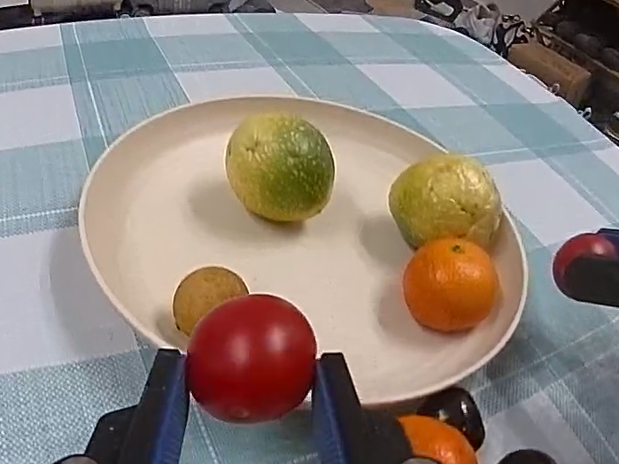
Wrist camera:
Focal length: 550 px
Q: Approaching the small orange at (448, 280) to sweep it over to the red tomato at (251, 351): come at it from the right or left, in camera terms?
A: Right
Q: To have a horizontal scan of the image reach the red tomato at (251, 351) only after the small orange at (448, 280), should it begin at the left or right edge?
A: Right
Q: In a depth map from this camera where larger values mean farther, would the red tomato at (251, 351) have a smaller value than the small orange at (448, 280)?
A: Yes
Q: If the two objects were slid sideways until they lined up along the camera's line of sight, which would block the other from view, the small orange at (448, 280) or the red tomato at (251, 351)?
A: The red tomato
Q: Would the part of the cream plate at (163, 212) be in the half of this photo touching the neighbouring image if the neighbour went on the left?
A: Yes
